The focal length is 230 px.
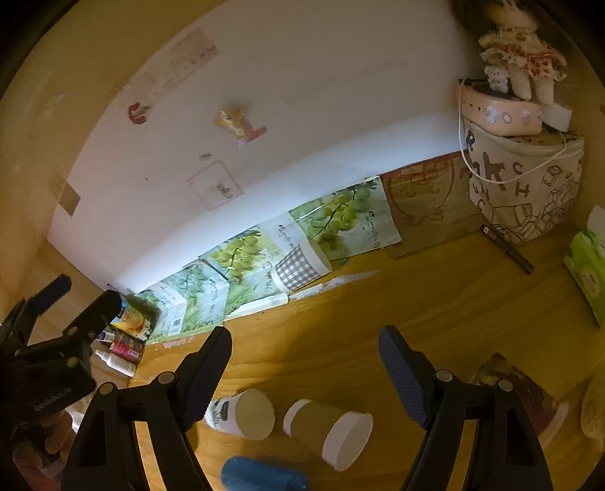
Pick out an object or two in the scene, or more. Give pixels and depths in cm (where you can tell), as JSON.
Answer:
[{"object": "dark pen", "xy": [507, 247], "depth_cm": 25.0}, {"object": "checked cup", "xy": [301, 264], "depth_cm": 35.6}, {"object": "green tissue pack", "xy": [586, 268]}, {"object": "printed fabric bin", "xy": [529, 189]}]

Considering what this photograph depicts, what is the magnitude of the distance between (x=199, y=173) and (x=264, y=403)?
34.7cm

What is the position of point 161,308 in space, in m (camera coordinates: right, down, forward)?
(-0.425, 0.124, 0.583)

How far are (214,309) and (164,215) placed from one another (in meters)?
0.227

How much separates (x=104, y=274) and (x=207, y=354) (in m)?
0.632

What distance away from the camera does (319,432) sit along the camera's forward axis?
0.191 meters

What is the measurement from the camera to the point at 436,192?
347 millimetres

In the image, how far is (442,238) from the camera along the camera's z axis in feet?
1.063

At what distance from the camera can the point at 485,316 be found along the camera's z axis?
0.749 feet

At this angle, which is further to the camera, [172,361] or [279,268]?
[172,361]

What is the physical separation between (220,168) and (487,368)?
1.357ft

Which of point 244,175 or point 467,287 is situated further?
point 244,175

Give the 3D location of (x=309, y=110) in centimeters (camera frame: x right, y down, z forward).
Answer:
(0.4, -20.0, 25.3)

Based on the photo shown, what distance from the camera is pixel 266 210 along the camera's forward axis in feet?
1.213

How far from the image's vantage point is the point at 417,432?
19.0 centimetres

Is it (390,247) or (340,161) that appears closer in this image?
(340,161)

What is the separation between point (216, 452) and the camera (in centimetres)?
26.9

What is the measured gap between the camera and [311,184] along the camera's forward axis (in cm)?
33.8
